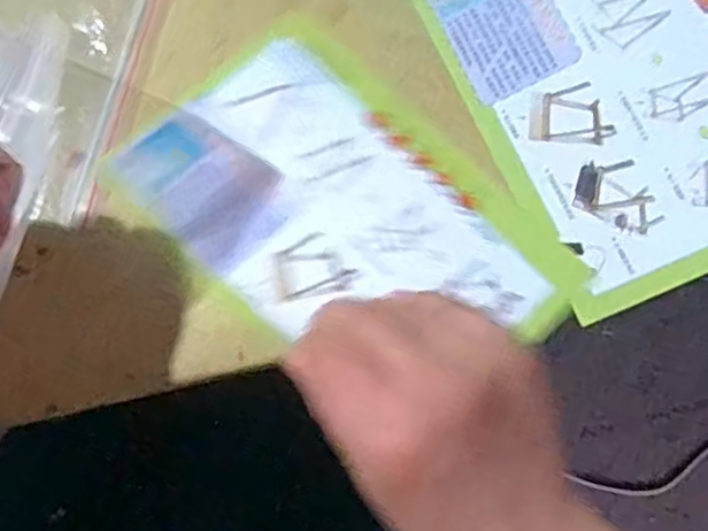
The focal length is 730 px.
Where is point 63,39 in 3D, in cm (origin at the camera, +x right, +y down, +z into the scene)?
(-15.4, -12.0, 38.3)

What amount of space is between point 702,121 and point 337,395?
225mm

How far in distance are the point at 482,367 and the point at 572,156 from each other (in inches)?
6.11

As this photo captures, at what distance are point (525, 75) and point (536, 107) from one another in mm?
18

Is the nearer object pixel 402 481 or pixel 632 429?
pixel 402 481

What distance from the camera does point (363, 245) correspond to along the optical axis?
0.357 m

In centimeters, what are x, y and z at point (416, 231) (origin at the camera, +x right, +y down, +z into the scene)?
(3.0, -1.7, 35.9)

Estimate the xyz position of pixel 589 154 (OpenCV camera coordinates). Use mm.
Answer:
(117, -55, 368)

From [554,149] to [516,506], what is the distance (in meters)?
0.187

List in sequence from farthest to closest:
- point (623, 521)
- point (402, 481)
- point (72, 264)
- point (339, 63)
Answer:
1. point (623, 521)
2. point (339, 63)
3. point (72, 264)
4. point (402, 481)

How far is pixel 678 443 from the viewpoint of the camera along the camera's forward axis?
104.7 cm

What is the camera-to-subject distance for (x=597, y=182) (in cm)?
36.5

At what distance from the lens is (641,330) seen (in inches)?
41.46

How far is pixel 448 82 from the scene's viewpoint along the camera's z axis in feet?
1.256

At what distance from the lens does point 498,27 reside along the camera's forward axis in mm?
387

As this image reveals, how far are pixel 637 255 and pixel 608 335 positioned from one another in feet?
2.452

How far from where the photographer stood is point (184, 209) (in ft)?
1.167

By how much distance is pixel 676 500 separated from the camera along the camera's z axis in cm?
103.0

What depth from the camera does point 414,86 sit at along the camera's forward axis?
1.251 ft

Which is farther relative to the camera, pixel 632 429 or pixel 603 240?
pixel 632 429

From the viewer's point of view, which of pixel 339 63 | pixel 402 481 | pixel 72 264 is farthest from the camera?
pixel 339 63

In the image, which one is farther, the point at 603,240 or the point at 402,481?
the point at 603,240
